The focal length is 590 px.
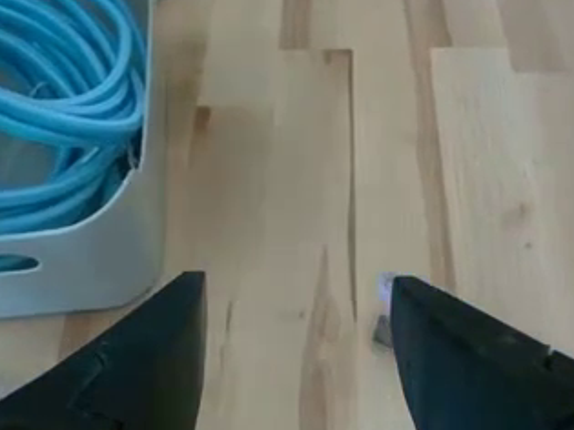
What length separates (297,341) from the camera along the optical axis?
25.5 cm

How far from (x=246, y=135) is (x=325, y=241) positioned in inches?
3.00

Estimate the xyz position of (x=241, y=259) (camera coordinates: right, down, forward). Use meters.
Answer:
(-0.022, 0.021, 0.276)

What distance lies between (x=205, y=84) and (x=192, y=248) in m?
0.106

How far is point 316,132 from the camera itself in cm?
31.4

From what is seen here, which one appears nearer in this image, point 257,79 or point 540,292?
point 540,292

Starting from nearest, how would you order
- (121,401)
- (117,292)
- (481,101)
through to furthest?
(121,401) → (117,292) → (481,101)

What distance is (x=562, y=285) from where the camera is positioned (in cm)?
26.3

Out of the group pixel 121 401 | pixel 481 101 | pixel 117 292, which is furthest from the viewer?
pixel 481 101

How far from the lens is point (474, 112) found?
31.5 cm

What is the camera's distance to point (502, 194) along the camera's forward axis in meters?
0.288

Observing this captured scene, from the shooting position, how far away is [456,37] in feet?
1.131

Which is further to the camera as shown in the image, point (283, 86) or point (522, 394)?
point (283, 86)

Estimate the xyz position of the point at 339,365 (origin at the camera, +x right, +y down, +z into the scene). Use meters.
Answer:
(0.021, 0.062, 0.248)

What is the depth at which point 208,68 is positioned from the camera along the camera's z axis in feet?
1.124

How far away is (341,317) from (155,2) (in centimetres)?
24.3

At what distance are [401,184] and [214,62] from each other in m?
0.134

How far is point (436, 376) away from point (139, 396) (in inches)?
1.76

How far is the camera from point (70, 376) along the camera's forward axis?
6.7 centimetres

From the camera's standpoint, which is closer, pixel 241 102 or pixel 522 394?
pixel 522 394

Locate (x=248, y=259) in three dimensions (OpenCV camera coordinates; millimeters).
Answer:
(-18, 21, 276)

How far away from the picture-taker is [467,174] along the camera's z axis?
0.967 feet

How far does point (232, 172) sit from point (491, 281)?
133 mm
